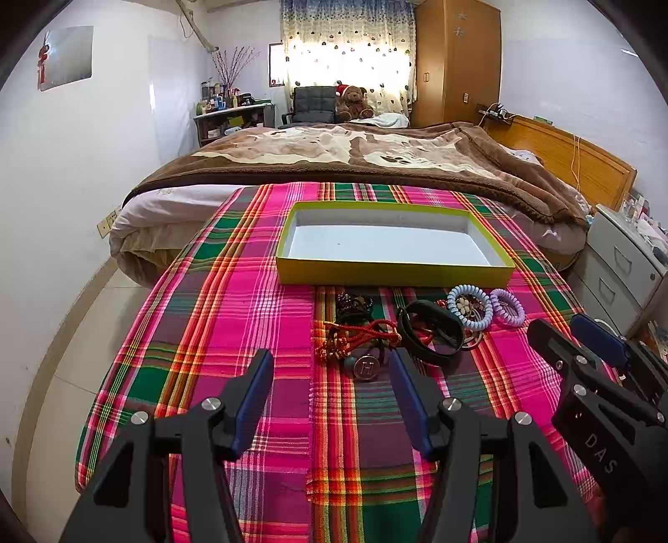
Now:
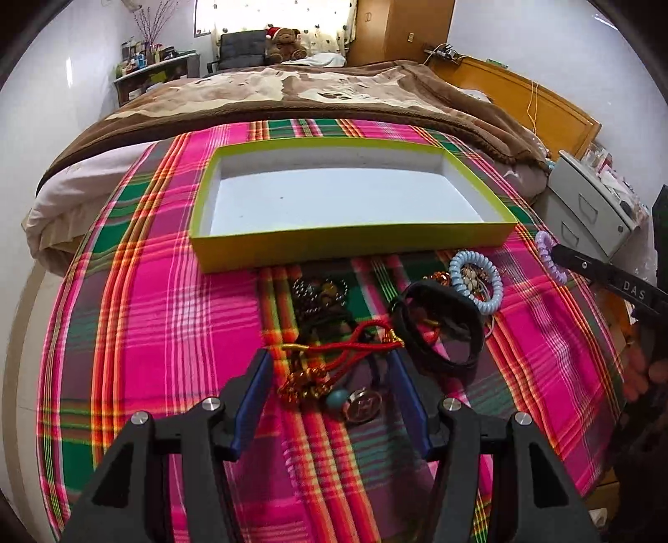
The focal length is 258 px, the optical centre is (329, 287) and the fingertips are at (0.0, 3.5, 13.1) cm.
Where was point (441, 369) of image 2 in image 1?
[428, 358]
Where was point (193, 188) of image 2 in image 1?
[276, 229]
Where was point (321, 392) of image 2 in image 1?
[341, 354]
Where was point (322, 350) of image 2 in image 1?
[347, 328]
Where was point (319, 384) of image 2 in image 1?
[341, 349]
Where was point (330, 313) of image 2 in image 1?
[357, 310]
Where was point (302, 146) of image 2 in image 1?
[358, 208]
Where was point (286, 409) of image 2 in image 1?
[317, 363]
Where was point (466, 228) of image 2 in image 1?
[472, 269]
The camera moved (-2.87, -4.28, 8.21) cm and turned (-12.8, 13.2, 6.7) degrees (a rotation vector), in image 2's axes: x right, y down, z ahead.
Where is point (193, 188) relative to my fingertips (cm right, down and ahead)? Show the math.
Same point in image 1: (276, 229)
Lens distortion: too large to triangulate
Depth ≈ 22.7 cm
Right of the camera ≈ -14.2 cm
Down from the camera ≈ -10.4 cm
Offset = (right, down, depth) - fingertips = (-14.2, -10.4, 22.7) - (0.0, 3.5, 13.1) = (-14.2, -13.9, 9.6) cm
Between the fingers? no
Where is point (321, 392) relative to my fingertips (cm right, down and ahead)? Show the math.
Same point in image 1: (341, 354)
Lens distortion: small
Corrected for the turn = (341, 354) rotated by (12.8, -13.2, -6.7) degrees = (286, 297)
Disparity in y = 297 - 392 = -95 px
Pixels from centre = 297 - 287 = 10 px
Depth = (focal length × move down - pixels from centre × move ahead) / disparity = (258 × (-4.28) - 10 × 8.21) / (-95) = (-1104.24 - 82.1) / (-95) = -1186.34 / (-95) = 12.5 cm
Right of the camera ≈ -0.4 cm
Down from the camera ≈ 5.3 cm
Offset = (right, down, depth) - fingertips = (-0.4, 5.3, 12.5) - (0.0, 3.5, 13.1) = (-0.4, 1.8, -0.6) cm
Between the fingers? maybe
